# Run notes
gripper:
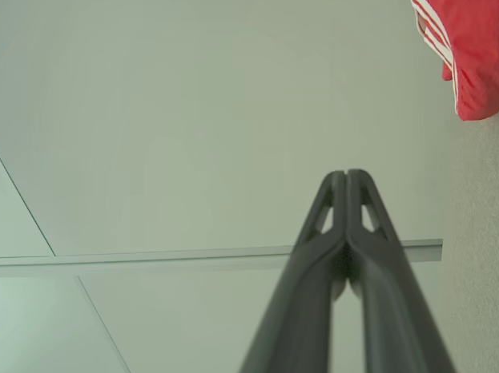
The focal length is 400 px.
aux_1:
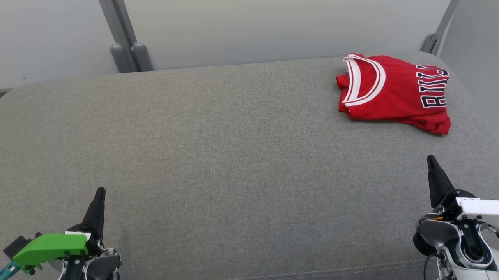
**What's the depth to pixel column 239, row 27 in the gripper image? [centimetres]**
64

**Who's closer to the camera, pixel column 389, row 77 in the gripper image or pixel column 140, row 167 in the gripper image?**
pixel column 389, row 77 in the gripper image

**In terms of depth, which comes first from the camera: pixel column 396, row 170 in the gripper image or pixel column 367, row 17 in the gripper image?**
pixel column 367, row 17 in the gripper image

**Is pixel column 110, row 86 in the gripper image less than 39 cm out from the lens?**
No.

